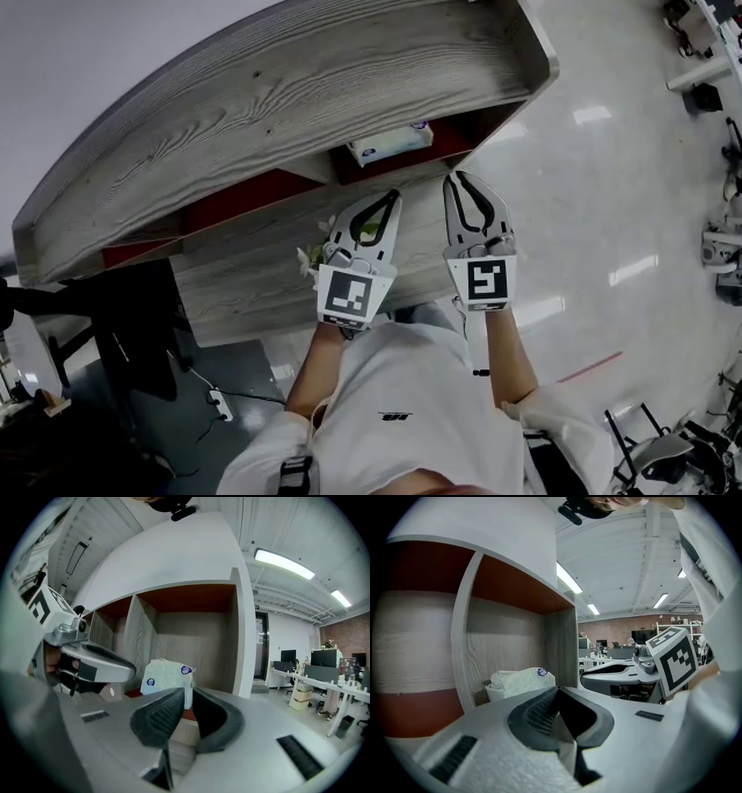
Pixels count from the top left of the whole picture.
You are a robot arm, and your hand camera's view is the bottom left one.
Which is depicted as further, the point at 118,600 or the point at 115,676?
the point at 118,600

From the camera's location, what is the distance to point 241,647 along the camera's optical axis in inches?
4.84

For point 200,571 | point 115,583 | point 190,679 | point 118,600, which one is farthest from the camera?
point 115,583

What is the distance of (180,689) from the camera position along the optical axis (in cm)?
10.1

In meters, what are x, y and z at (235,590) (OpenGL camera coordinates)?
(0.094, 0.102, -0.139)

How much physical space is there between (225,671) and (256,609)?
2.710 metres

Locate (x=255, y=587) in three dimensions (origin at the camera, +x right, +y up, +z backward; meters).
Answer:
(1.621, 1.322, -1.510)

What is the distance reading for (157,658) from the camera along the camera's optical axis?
0.306m

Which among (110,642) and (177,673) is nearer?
(177,673)

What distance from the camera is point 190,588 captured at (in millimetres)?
167

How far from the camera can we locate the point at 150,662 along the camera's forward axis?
0.208 m

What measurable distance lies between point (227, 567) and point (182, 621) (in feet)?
0.975

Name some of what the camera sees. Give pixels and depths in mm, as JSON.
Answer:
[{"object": "pack", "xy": [167, 677], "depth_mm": 195}]

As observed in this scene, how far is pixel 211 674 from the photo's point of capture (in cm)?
25.1

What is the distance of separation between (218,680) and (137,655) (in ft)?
0.813

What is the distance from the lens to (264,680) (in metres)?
2.212

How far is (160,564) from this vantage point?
1.154ft

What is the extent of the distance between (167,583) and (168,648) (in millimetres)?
277
